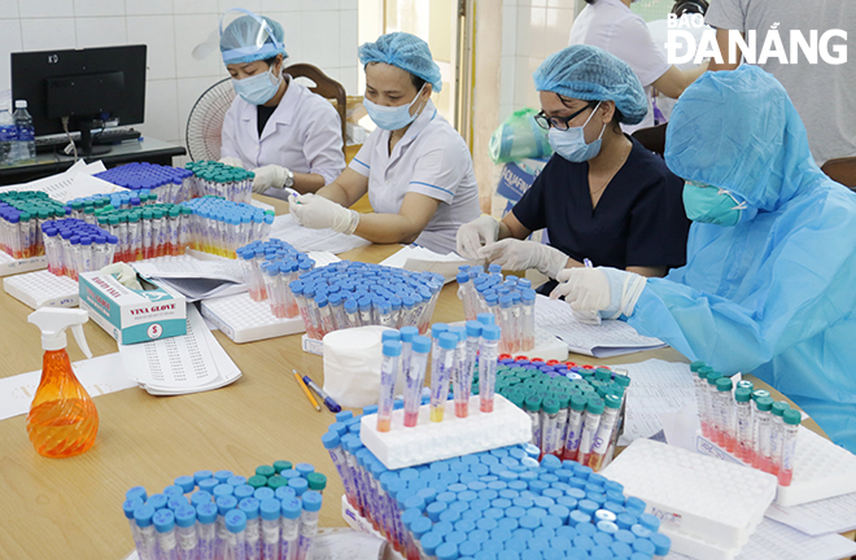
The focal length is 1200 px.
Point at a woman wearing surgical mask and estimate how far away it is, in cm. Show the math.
Location: (588, 180)
Edges: (551, 287), (606, 53)
Span in the image = √((606 − 551)² + (287 − 53)²) = 240 px
True span ≈ 52.2 cm
Distance from the camera = focal length × true span / span in the image = 1200 × 52.2 / 240 = 261.0 cm
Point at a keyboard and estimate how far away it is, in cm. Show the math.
Location: (75, 136)
Edges: (36, 144), (139, 132)
Span in the image = √((139 − 36)² + (144 − 132)²) = 104 px
True span ≈ 34.0 cm
Distance from the camera = focal length × true span / span in the image = 1200 × 34.0 / 104 = 392.3 cm
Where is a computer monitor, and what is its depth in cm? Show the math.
Location: (81, 88)
Edges: (12, 90), (144, 87)
Span in the image = √((144 − 12)² + (90 − 87)²) = 132 px
True span ≈ 40.6 cm
Distance from the camera = focal length × true span / span in the image = 1200 × 40.6 / 132 = 369.1 cm
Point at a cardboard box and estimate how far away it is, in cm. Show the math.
Location: (132, 309)
Edges: (79, 293), (186, 324)
Span in the image = √((186 − 79)² + (324 − 293)²) = 111 px
True span ≈ 20.1 cm
Distance from the camera = focal length × true span / span in the image = 1200 × 20.1 / 111 = 217.3 cm
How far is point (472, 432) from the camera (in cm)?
162.7
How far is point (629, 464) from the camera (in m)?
1.745
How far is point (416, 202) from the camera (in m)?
2.885
